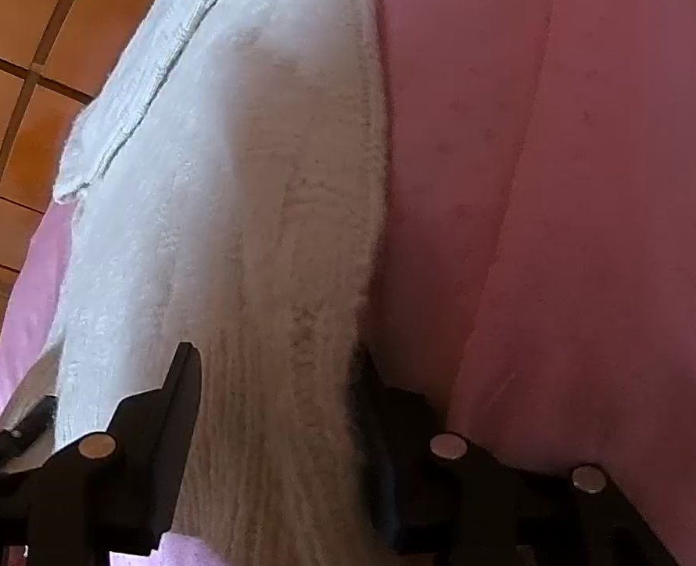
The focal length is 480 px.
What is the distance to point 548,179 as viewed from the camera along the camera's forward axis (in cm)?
9.9

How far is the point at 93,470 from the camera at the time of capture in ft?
0.240

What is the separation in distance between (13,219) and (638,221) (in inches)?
43.59

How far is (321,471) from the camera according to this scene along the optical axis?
0.343 feet

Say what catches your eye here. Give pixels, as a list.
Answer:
- knit (237, 122)

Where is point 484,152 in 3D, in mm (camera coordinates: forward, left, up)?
(111, -34, 30)

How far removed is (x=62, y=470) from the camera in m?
0.071

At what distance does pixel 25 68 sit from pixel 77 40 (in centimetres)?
10.5

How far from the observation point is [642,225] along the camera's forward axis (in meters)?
0.083

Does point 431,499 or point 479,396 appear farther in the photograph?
point 479,396

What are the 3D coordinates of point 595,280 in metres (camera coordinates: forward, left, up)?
(0.089, -0.050, -0.001)

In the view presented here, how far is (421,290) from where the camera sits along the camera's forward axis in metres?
0.122

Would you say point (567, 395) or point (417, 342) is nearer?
point (567, 395)

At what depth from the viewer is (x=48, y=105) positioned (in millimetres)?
613

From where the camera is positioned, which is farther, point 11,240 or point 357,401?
point 11,240

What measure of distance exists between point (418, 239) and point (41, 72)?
0.692 m

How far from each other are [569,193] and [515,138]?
20 millimetres

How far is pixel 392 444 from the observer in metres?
0.092
